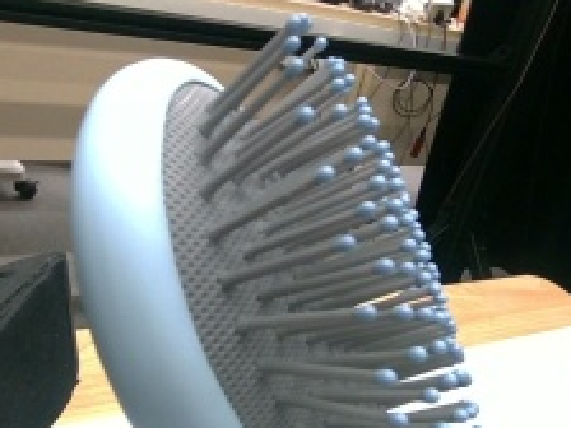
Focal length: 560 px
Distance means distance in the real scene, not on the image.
What's the length of the vector from the spot at (82,335) to the spot at (161,44)?
Answer: 0.99 m.
How far does the spot at (179,98) sit from the spot at (508,212)?
Answer: 1.49 m.
What depth would a depth sensor at the camera report for the spot at (136,82)?
Answer: 0.07 m.
For this image, is the spot at (82,335) less than 0.2 m away from the camera? Write 1 for yes and 0 for no.
Answer: 0
